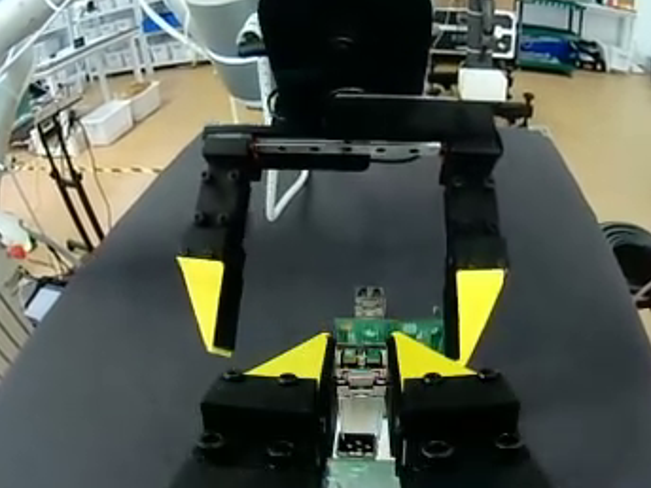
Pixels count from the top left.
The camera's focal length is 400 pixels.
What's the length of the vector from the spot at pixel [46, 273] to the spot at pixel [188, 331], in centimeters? 178.9 cm
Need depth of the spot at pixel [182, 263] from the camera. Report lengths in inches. 6.1 in
